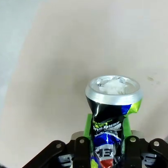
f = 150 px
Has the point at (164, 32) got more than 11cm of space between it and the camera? yep
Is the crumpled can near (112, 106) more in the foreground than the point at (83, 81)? yep
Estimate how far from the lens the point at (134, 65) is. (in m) Maybe 0.182m.
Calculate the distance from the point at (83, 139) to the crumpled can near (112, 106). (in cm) roughly 3.5cm
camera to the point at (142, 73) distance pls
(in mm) It's about 185mm away.
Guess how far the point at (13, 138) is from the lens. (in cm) Looks like 23.9cm.
